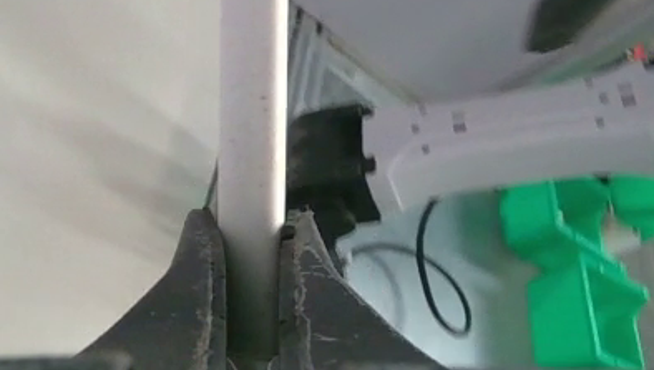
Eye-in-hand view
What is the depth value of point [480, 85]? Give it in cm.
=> 87 centimeters
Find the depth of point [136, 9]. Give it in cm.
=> 63 centimeters
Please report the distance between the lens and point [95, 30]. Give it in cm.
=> 58 centimeters
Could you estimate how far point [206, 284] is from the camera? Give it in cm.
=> 10 centimeters
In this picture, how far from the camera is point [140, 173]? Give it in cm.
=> 55 centimeters
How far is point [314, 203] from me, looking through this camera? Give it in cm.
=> 51 centimeters
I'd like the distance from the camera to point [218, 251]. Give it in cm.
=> 12 centimeters
